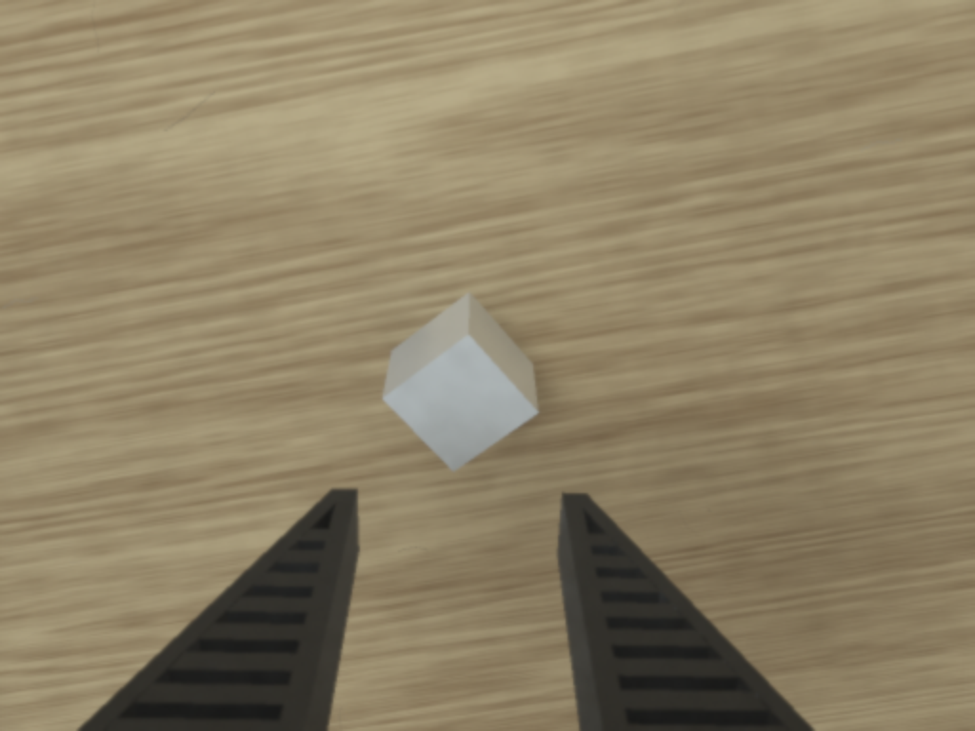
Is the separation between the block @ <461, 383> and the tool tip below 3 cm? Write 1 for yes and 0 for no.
0

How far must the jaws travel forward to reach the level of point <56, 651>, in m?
Around 0.076 m forward.

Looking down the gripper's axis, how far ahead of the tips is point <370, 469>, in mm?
I'd say 74 mm.

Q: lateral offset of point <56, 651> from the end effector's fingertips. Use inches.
About 4.4 in to the left.

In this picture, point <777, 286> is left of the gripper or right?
Right, that's it.

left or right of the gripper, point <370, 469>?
That's left.

